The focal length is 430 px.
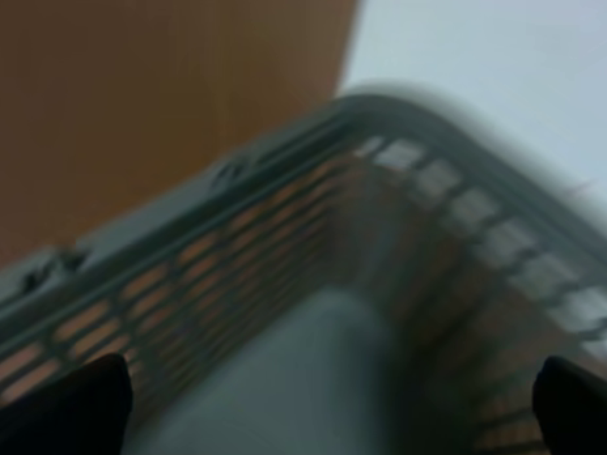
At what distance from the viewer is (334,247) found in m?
0.432

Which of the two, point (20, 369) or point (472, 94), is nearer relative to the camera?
point (20, 369)

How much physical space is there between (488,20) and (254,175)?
0.343m

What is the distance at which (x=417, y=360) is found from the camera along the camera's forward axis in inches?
17.68

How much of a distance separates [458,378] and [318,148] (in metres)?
0.277

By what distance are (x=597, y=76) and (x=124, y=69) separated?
0.431 meters

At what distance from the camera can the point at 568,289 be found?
272 mm

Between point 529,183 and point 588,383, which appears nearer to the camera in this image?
point 588,383

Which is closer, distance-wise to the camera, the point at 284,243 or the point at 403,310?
the point at 284,243

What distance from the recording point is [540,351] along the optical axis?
315mm

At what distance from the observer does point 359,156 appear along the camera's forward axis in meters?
0.335

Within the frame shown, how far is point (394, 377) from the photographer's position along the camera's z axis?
441 mm

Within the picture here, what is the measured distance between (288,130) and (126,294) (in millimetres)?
141

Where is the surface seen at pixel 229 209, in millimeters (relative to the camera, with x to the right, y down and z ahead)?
(-45, -11, 268)

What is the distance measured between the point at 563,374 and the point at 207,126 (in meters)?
0.450

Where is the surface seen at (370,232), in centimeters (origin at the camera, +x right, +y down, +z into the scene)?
(6.6, 0.4, 41.2)

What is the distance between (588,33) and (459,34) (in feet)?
0.448

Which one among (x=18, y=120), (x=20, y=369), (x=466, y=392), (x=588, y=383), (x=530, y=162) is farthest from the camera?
(x=530, y=162)

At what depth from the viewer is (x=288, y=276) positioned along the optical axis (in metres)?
0.397

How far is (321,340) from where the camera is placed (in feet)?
1.497

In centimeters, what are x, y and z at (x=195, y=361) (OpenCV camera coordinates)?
(-9.2, 11.5, 37.0)

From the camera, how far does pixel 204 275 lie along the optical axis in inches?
11.64

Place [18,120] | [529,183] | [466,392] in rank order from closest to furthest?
[529,183] → [18,120] → [466,392]
